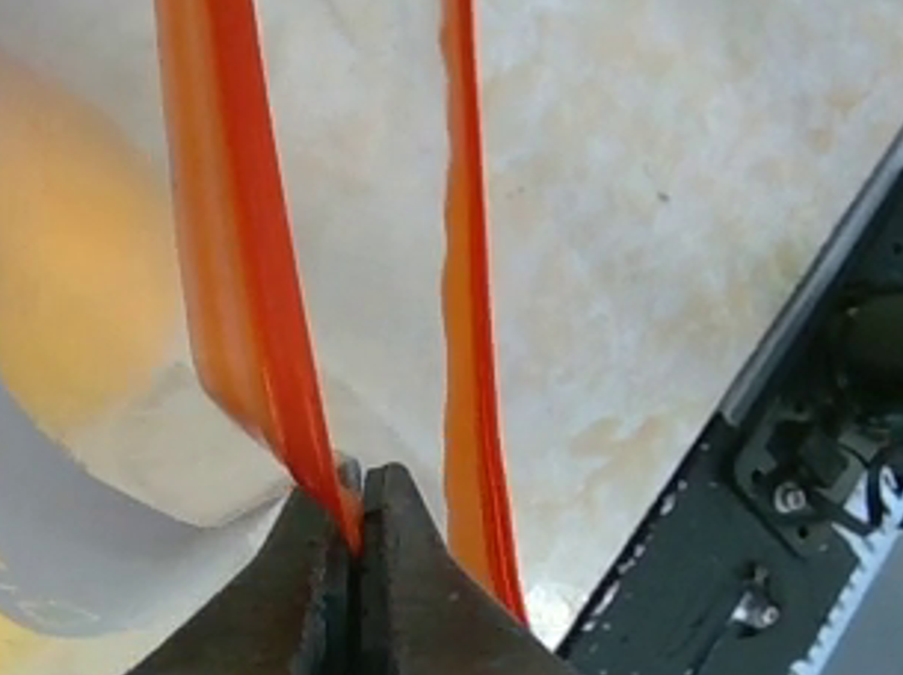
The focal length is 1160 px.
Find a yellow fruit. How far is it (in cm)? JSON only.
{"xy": [60, 202], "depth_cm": 36.8}
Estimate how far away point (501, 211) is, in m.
0.450
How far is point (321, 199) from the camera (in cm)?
41.3
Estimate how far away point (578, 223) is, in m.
0.469
